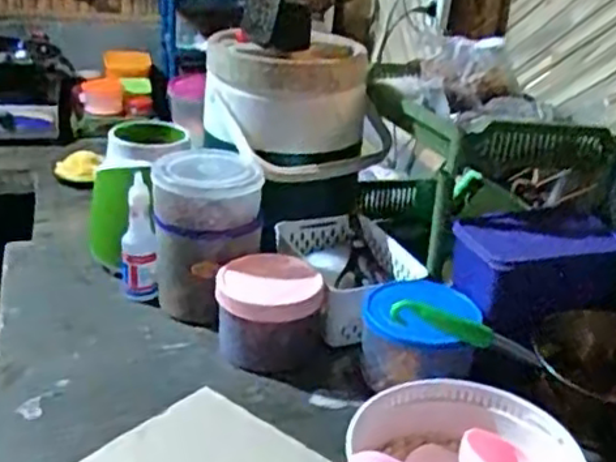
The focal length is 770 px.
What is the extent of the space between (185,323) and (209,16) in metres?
1.673

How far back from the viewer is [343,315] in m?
0.966

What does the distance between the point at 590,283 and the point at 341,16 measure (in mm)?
1367

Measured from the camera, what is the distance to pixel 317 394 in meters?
0.888

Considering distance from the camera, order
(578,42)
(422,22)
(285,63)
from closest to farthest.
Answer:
(285,63), (578,42), (422,22)

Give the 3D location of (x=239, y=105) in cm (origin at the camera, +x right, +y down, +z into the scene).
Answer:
(-9.4, -17.5, 107.2)

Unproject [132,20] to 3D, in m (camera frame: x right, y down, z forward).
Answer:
(-0.564, -0.679, 2.513)

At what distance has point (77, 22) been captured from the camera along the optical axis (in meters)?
2.484

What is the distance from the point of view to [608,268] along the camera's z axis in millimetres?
924

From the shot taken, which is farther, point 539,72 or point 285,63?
point 539,72

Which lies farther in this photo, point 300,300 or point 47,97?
point 47,97

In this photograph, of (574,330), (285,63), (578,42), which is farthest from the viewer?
(578,42)

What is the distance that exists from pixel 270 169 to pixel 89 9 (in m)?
1.736

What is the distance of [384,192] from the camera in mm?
1317

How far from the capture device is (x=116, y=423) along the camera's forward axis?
33.62 inches

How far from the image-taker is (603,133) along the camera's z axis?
995 millimetres

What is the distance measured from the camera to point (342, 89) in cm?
107.2

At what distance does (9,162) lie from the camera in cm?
211.1

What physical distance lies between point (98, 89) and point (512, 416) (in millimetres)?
1930

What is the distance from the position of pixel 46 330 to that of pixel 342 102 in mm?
493

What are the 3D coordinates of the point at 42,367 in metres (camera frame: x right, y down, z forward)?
(-0.308, 0.158, 0.917)

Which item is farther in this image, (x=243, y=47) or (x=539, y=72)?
(x=539, y=72)
